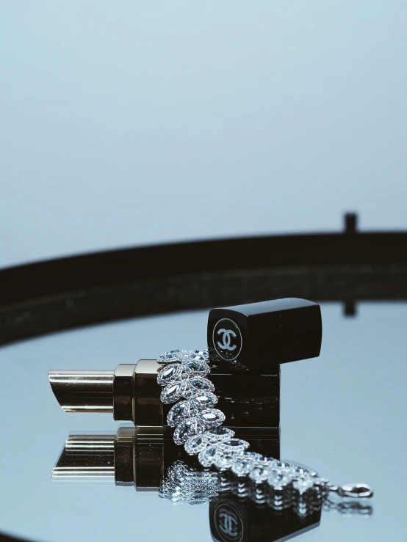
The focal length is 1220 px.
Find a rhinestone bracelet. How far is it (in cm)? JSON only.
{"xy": [225, 442], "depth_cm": 40.5}
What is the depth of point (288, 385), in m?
0.48
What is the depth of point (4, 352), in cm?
54.0
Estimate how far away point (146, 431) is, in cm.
42.4
